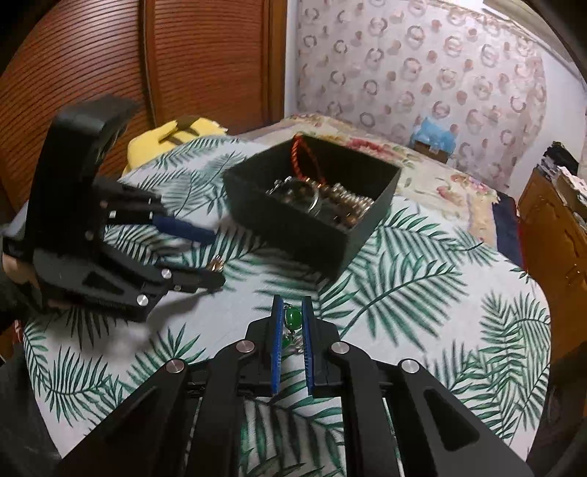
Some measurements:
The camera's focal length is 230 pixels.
- Is the point at (400,127) more distant from the camera than 300 centimeters?
- No.
- Is the point at (266,87) more distant from the camera than 66 centimeters?
- Yes.
- Is the point at (317,417) more distant from the camera than 6 centimeters?
- Yes.
- Is the point at (469,149) more distant from the camera than 60 centimeters?
- Yes.
- Is the point at (193,351) more distant from the camera than 20 centimeters?
- No.
